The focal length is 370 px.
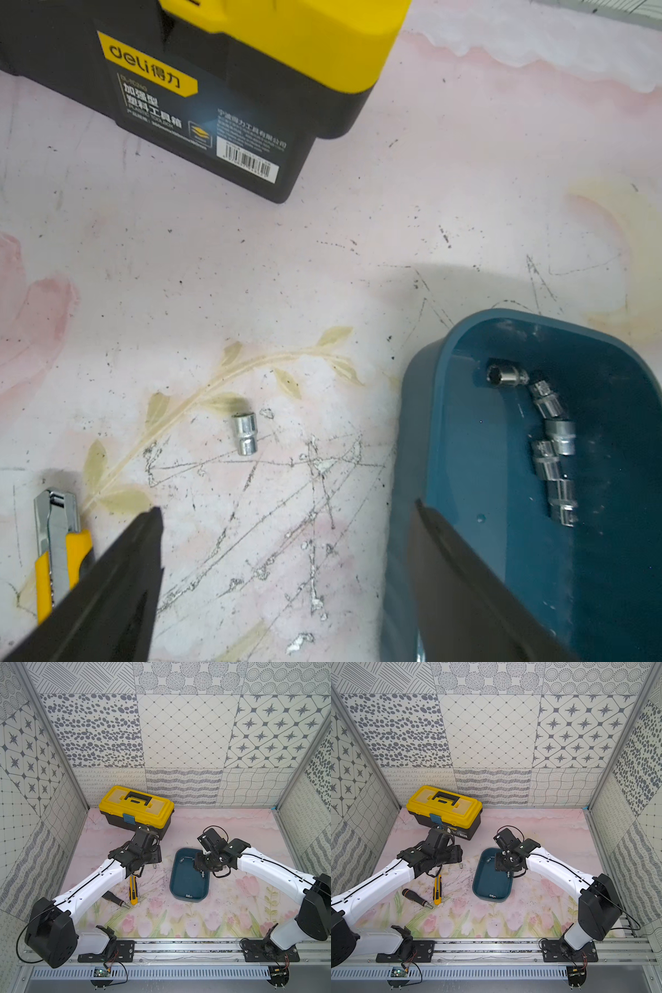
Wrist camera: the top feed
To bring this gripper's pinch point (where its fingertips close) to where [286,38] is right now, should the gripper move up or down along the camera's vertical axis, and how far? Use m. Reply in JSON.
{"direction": "up", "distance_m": 0.152}

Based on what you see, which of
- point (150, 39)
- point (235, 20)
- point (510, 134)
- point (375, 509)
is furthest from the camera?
point (510, 134)

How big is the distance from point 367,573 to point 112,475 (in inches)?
6.81

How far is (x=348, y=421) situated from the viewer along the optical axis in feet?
0.870

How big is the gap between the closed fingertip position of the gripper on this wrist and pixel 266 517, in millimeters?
158

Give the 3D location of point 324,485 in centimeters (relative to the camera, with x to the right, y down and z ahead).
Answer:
(-0.6, 9.7, 25.2)

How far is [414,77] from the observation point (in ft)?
1.115

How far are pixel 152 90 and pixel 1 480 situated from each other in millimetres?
227

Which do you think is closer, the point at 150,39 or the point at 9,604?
the point at 150,39

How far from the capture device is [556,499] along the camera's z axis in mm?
290

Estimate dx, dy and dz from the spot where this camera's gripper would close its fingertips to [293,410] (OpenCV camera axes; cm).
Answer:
(-1.6, 0.2, 15.8)

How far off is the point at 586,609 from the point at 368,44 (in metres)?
0.350

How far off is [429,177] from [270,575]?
0.305 m

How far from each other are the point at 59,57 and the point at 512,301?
1.176ft

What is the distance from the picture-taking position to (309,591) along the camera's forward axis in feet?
0.780

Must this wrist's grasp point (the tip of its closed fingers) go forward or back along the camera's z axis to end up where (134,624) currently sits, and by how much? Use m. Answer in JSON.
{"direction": "back", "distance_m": 0.018}

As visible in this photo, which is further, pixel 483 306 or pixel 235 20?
pixel 483 306

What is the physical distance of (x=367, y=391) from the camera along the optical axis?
274 mm

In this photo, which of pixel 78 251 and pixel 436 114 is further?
pixel 436 114

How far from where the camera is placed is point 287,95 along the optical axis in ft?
0.522

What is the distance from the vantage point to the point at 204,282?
0.249 metres

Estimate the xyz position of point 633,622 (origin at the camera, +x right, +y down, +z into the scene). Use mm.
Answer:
(183, 168, 257)

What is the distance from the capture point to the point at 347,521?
25.3 cm

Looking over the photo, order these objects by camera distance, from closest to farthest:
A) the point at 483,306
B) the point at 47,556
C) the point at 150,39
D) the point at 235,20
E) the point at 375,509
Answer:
1. the point at 235,20
2. the point at 150,39
3. the point at 47,556
4. the point at 375,509
5. the point at 483,306

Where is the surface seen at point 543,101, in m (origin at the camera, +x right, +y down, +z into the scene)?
(0.203, -0.209, 0.383)

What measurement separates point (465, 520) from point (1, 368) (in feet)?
1.038

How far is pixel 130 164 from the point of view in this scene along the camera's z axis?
0.808 ft
